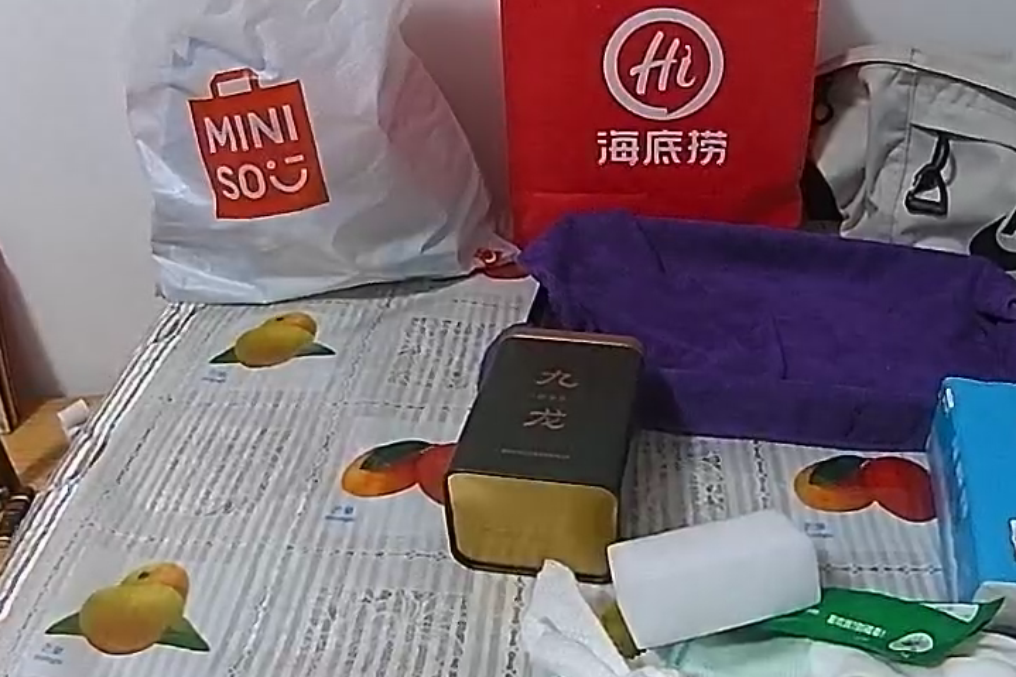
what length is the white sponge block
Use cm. 8.4 cm.
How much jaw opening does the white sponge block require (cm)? Something like 4.7 cm.
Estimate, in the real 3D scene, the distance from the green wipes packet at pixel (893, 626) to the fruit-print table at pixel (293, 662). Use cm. I get 25.9 cm.
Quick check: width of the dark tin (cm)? About 7.8 cm.
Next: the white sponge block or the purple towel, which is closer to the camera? It looks like the white sponge block is nearer.
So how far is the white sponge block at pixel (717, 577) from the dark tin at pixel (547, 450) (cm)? Just about 9.6 cm.
